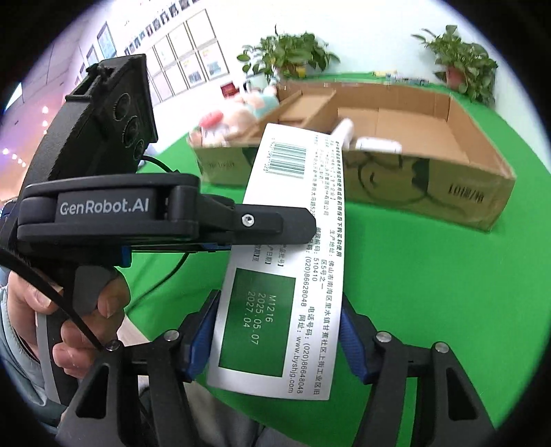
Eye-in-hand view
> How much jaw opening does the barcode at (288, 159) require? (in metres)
0.026 metres.
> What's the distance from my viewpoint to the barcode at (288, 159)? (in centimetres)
14.3 centimetres.
